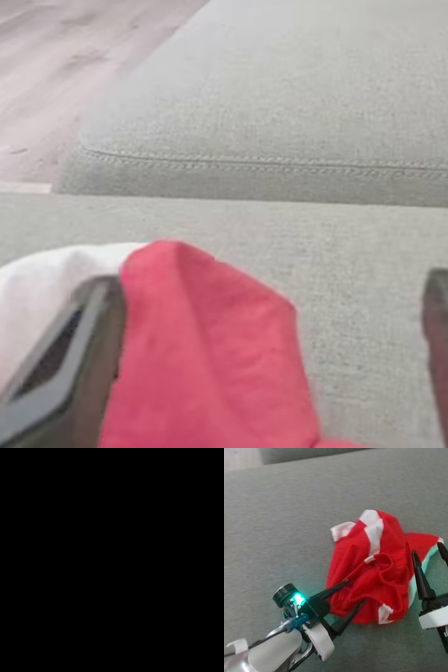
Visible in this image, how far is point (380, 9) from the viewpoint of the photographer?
0.84 m

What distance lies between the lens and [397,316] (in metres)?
0.30

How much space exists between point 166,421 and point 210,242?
0.663 ft

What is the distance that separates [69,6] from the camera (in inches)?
105.78

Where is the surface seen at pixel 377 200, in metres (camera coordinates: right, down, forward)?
(0.117, -0.018, 0.562)

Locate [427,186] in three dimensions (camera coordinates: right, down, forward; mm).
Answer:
(154, -28, 550)

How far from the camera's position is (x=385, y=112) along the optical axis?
59.5 cm

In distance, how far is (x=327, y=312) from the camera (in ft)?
0.98

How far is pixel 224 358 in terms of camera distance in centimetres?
19.8

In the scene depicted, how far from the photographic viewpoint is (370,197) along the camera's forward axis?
0.56m

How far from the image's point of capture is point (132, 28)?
2.37 metres

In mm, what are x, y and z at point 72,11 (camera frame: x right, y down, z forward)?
(-528, -746, 2639)

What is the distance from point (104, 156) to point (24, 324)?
1.430ft

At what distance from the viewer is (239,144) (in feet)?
1.93
